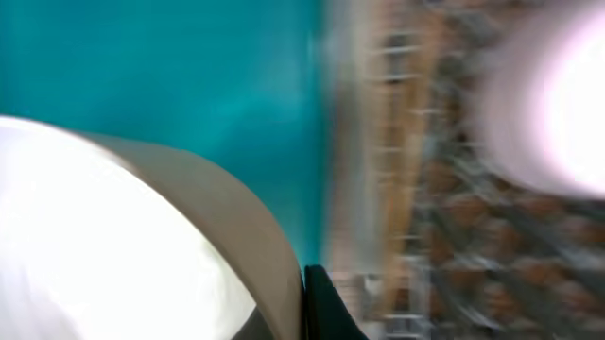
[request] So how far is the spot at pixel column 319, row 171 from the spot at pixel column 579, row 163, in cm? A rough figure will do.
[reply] 16 cm
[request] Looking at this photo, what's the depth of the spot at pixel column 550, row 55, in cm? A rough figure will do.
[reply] 14 cm
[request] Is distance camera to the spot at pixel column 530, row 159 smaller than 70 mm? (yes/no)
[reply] no
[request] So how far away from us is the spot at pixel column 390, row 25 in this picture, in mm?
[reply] 223 mm
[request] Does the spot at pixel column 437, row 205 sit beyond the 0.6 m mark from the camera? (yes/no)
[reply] no
